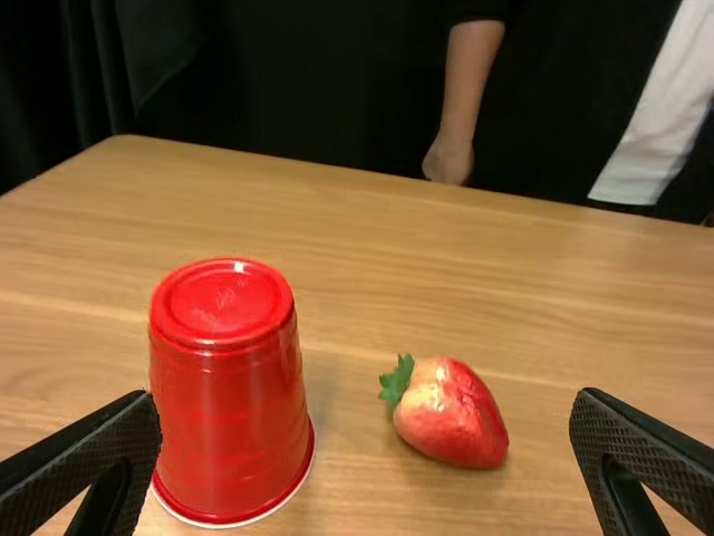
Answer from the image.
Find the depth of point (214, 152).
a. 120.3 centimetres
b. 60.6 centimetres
b.
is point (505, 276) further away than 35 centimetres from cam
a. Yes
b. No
a.
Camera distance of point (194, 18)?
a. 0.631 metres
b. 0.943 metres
a.
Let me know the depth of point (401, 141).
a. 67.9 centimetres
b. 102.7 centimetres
a.
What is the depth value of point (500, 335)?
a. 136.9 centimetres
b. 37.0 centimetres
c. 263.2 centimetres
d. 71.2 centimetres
b.
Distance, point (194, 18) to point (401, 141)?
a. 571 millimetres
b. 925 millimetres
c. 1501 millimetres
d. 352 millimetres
d.
